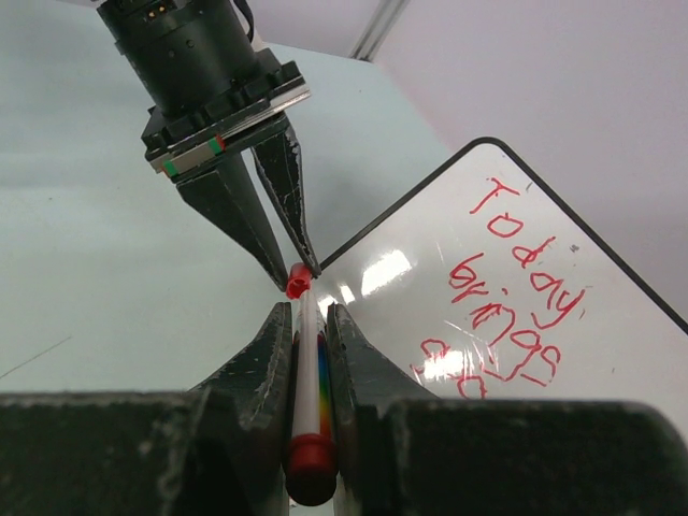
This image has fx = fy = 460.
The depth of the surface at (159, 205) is 391 mm.
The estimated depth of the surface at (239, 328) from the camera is 359 mm.
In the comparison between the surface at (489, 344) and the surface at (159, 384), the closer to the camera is the surface at (159, 384).
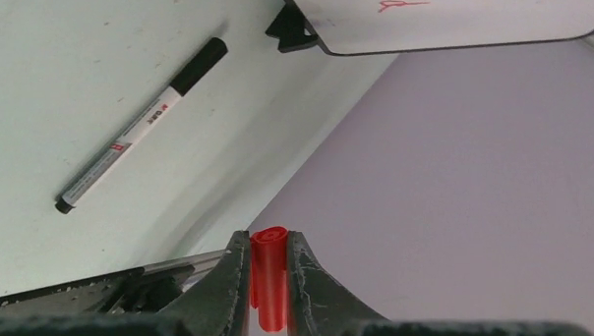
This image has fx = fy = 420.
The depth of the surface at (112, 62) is 206 mm.
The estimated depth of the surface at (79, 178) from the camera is 248 mm.
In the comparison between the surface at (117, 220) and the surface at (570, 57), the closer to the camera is the surface at (117, 220).
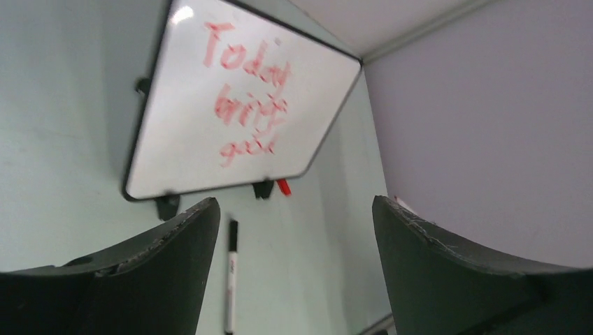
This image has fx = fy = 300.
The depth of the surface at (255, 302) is 403 mm.
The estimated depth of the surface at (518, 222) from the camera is 663 mm.
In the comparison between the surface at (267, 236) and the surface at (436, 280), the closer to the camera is the surface at (436, 280).
